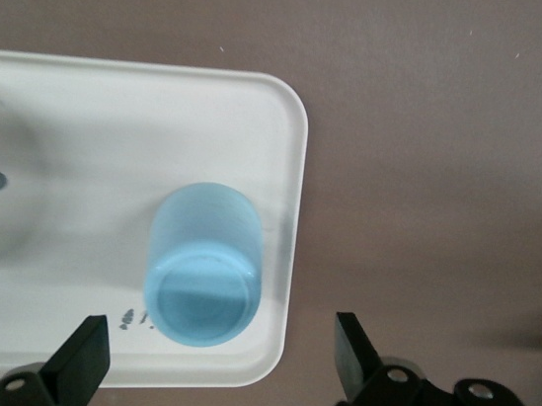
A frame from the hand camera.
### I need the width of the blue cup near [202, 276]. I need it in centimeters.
5.5

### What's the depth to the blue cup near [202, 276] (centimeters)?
17.3

